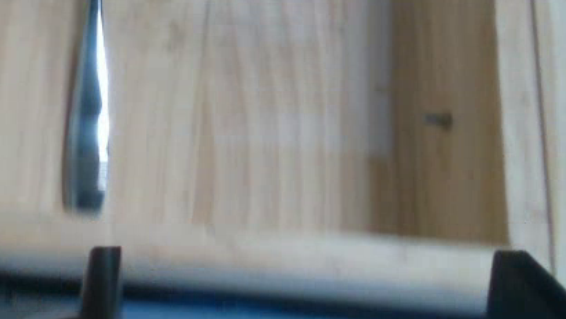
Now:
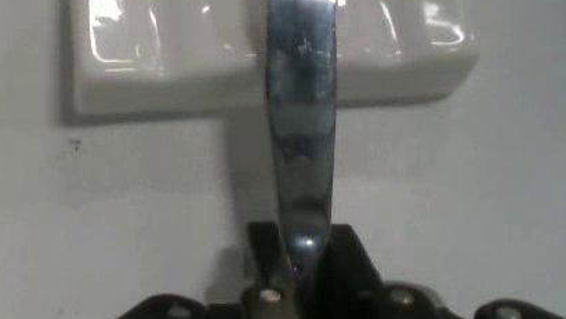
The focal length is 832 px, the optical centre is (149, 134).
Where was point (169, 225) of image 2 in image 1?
out of view
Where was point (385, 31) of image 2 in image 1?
out of view
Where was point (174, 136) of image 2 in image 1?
out of view
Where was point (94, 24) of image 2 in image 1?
out of view
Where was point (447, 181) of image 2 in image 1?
out of view
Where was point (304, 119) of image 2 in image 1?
out of view
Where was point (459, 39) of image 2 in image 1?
out of view
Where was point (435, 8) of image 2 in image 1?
out of view
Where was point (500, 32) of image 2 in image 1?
out of view
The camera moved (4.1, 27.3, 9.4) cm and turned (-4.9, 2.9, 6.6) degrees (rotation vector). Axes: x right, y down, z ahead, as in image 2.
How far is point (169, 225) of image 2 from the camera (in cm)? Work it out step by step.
In image 1: out of view, so can't triangulate
Estimated depth ≈ 21.4 cm
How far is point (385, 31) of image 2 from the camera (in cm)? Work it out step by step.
In image 1: out of view, so can't triangulate
Estimated depth ≈ 21.2 cm
